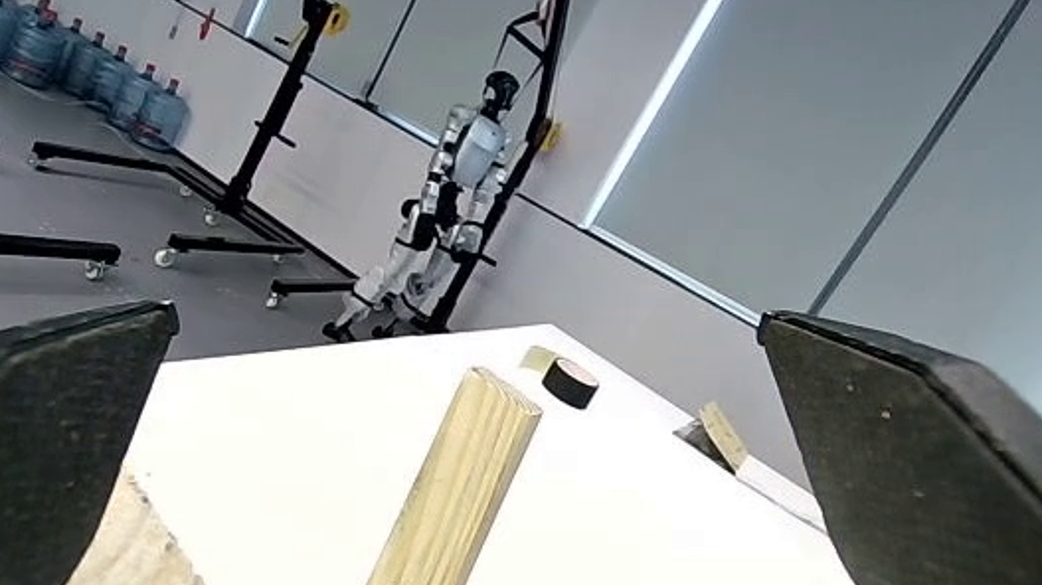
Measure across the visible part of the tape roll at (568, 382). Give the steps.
Actual size ~ 8.7 cm
Edge pixels: (548, 370), (592, 396)
Size in pixels = sqrt((592 - 548)**2 + (396 - 370)**2) = 51 px
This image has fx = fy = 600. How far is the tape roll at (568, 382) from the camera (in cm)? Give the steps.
Depth = focal length * actual size / size in pixels = 600 * 8.7 / 51 = 102.4 cm
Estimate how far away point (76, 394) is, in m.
0.073
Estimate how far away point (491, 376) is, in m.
0.213
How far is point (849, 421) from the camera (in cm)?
7.4
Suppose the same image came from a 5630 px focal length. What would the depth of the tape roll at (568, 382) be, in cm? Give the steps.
Depth = focal length * actual size / size in pixels = 5630 * 8.7 / 51 = 960.4 cm
